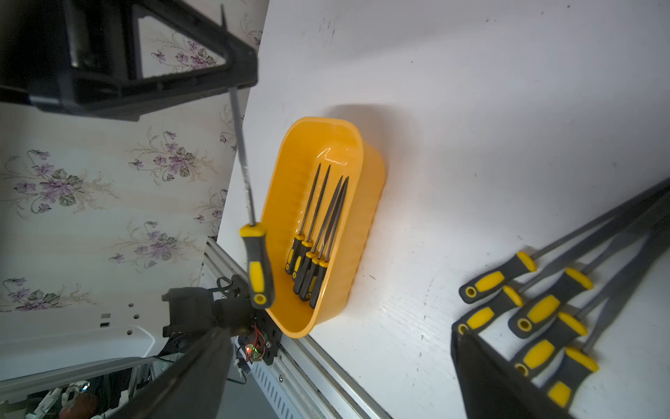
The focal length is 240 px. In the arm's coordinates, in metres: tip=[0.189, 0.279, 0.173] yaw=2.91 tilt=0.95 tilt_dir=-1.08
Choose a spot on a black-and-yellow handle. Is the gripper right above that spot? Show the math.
Black-and-yellow handle: pixel (482, 285)
Going straight down, the gripper lands at: (458, 297)
Gap right in the picture: about 0.020 m
Gap up in the picture: about 0.010 m
Picture right, in the arm's axes = (cos(yaw), sin(yaw)) = (cos(2.91), sin(2.91)) = (-0.973, 0.230)
Picture up, in the arm's axes = (-sin(yaw), cos(yaw)) = (-0.230, -0.973)
Move = gap right * picture right + gap up * picture up = 0.020 * (-0.973, 0.230) + 0.010 * (-0.230, -0.973) = (-0.022, -0.005) m
New position = tip + move = (0.189, 0.279) + (-0.022, -0.005) = (0.167, 0.274) m
Length of the move = sqrt((-0.022)^2 + (-0.005)^2) = 0.023 m
Lined up (within 0.02 m)? 0.023 >= 0.02, so no
